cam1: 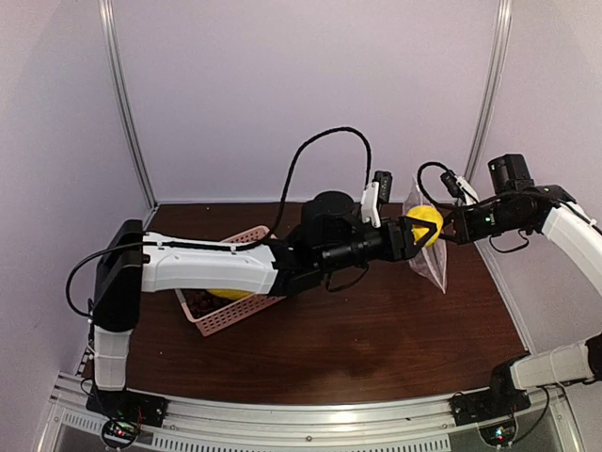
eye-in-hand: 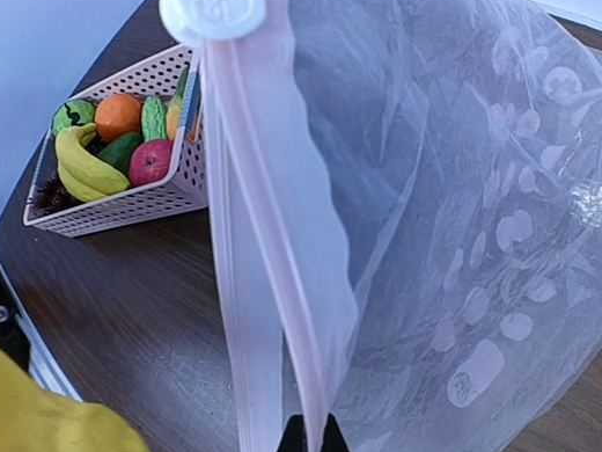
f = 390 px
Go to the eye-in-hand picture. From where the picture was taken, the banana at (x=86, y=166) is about 40.9 cm away.
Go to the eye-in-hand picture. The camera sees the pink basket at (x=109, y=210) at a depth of 43.2 cm.
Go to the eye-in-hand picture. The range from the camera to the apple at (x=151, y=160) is 40.0 cm.
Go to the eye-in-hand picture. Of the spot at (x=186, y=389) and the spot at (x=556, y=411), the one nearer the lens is the spot at (x=556, y=411).
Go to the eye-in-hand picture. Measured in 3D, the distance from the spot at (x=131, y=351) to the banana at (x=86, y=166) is 22.2 cm.
